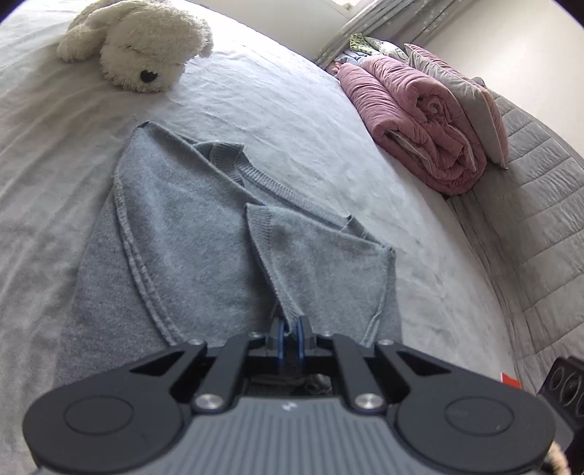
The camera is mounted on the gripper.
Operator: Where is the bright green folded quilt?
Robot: The folded quilt is pink, not bright green, and it is near the top right.
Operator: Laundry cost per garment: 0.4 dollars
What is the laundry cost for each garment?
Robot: The laundry cost is 0.4 dollars per garment.
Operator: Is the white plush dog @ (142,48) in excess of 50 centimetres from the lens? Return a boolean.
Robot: false
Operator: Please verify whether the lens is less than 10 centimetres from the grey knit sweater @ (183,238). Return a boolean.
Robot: false
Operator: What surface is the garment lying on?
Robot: A bed with a pale sheet
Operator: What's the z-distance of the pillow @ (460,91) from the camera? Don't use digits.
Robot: sixty-seven centimetres
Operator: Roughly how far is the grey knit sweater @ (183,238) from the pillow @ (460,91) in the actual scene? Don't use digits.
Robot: ninety-nine centimetres
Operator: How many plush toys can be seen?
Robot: One
